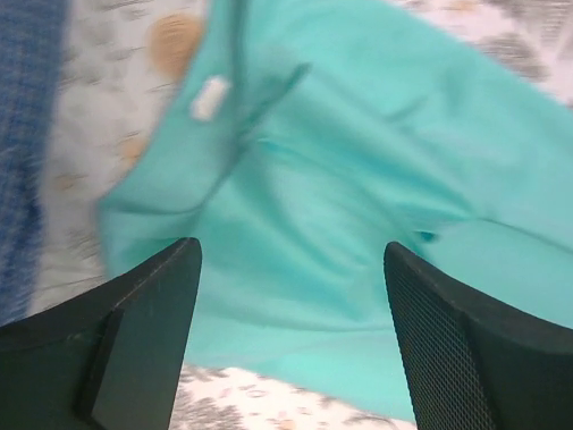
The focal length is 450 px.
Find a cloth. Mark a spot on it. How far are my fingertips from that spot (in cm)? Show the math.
Where the fingertips would meet: pixel (288, 249), depth ≈ 14.9 cm
Cloth: pixel (363, 132), depth ≈ 28.4 cm
Forward = object depth - fingertip depth = 28.4 - 14.9 = 13.5 cm
Right of the fingertips ≈ 4.6 cm
Down from the fingertips ≈ -5.9 cm
Total distance = √(forward² + right² + down²) = √(13.5² + 4.6² + (-5.9)²) = 15.4 cm
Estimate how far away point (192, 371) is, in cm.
27.8
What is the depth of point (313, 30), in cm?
28.0
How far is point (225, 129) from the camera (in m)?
0.271
